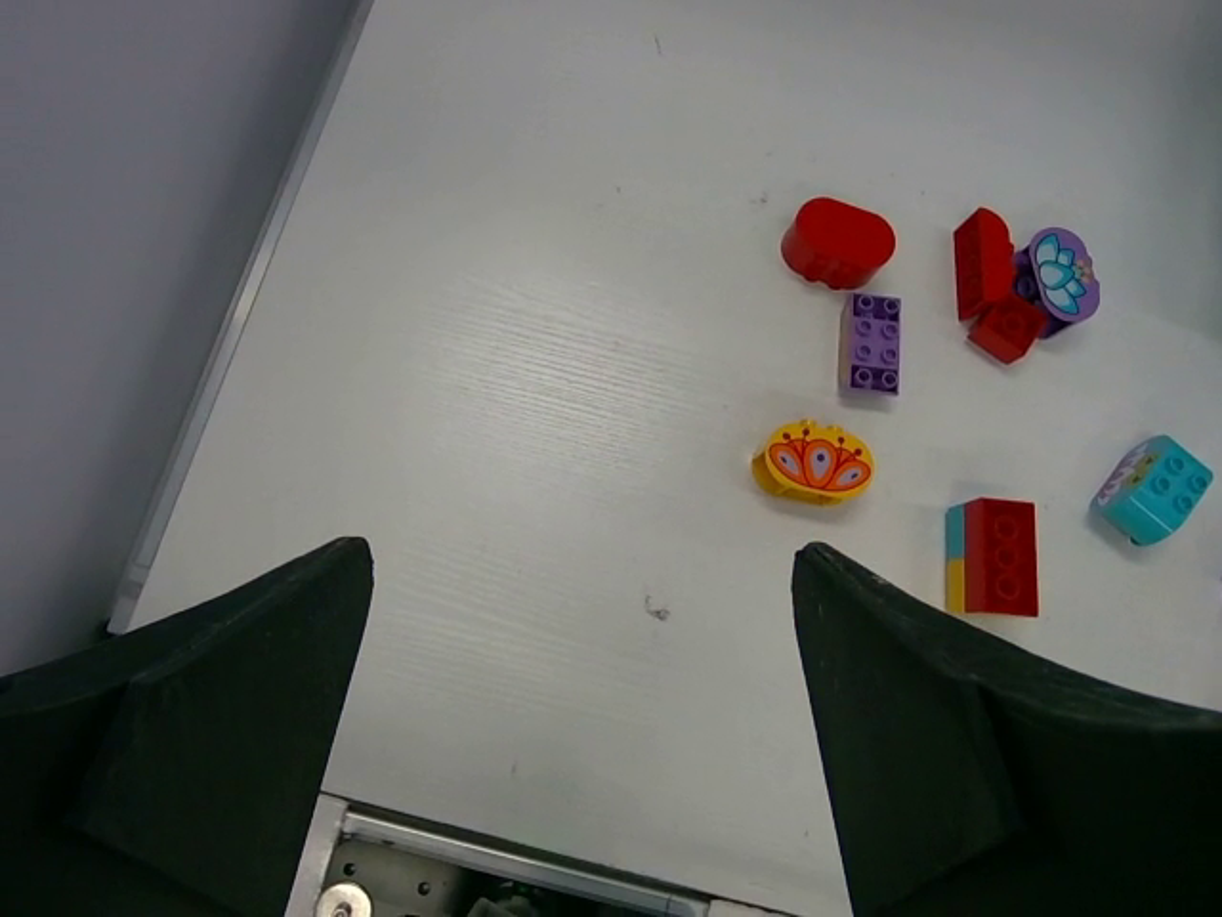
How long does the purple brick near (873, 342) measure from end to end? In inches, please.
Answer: 2.4 in
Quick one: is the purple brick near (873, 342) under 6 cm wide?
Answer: yes
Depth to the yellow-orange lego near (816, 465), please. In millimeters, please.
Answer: 417 mm
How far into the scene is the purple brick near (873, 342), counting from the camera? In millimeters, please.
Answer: 447 mm
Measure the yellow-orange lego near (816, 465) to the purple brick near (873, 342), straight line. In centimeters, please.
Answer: 9.0 cm
